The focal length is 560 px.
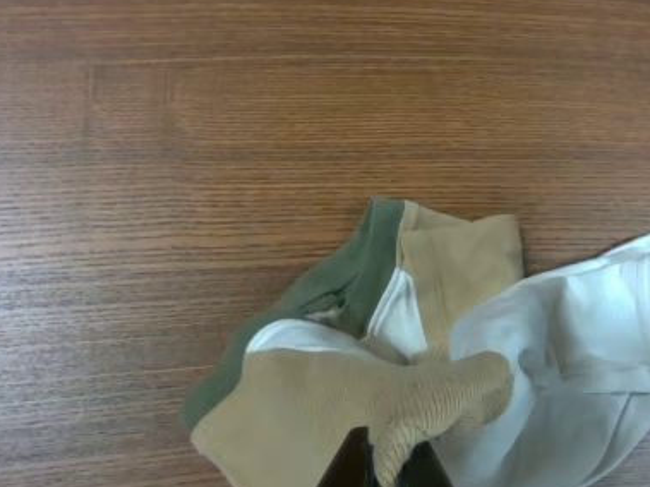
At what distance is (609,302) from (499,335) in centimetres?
5.8

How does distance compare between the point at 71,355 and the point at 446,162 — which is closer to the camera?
the point at 71,355

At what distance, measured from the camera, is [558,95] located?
29.8 centimetres

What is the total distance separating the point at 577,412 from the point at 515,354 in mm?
43

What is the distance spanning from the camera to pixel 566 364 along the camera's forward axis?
0.245 m

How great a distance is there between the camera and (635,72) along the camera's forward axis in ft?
0.999

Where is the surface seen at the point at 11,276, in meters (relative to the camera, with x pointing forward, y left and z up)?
(0.263, 0.137, -0.015)

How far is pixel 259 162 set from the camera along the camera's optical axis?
0.280 metres

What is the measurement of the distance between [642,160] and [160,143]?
0.837ft

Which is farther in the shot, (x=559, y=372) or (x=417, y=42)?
(x=417, y=42)

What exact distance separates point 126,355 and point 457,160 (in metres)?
0.184

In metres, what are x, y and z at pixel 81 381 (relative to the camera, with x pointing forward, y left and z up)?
(0.254, 0.105, -0.060)

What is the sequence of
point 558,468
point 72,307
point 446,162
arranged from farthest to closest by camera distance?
point 446,162 → point 72,307 → point 558,468

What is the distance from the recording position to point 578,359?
24.4 cm

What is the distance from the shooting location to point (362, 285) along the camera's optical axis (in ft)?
0.851

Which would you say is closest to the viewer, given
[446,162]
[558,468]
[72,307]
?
[558,468]

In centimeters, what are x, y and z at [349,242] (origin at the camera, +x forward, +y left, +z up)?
(27.0, -1.2, 0.0)

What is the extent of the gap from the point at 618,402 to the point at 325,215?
166mm

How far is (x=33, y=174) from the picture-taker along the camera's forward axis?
0.897 ft

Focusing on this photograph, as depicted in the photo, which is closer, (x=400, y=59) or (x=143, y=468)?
(x=143, y=468)

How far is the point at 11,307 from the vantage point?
26.0cm

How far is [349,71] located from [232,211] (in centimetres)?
9.6

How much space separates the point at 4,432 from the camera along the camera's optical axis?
9.76 inches
